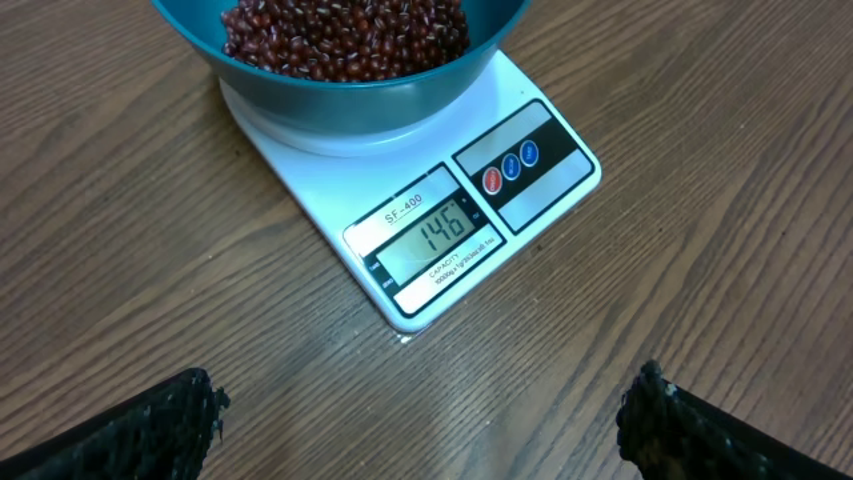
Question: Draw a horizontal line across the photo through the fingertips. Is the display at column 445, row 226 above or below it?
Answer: above

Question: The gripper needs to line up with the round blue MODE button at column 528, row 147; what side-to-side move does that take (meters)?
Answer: 0.057 m to the right

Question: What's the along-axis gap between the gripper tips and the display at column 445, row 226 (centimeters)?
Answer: 13.7 cm

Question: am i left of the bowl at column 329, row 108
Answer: nope

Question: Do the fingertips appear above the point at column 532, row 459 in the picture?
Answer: yep

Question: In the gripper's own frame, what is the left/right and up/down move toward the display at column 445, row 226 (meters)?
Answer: 0.009 m to the right and 0.021 m down

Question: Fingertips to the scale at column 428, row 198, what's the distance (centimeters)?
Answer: 14.5 cm

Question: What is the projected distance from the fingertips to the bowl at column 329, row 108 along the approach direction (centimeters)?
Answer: 10.4 cm

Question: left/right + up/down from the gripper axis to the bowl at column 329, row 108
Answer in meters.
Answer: 0.038 m to the left and 0.044 m up

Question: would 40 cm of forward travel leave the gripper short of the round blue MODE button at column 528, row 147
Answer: nope

